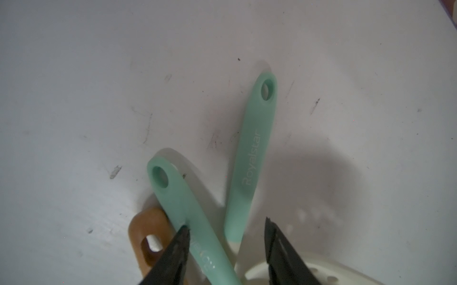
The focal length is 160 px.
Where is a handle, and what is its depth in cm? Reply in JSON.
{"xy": [176, 199], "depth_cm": 9.8}
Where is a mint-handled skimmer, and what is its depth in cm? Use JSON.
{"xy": [259, 115], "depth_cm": 10.8}
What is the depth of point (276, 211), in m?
0.126
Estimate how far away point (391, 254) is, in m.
0.161
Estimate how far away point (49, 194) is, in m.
0.092
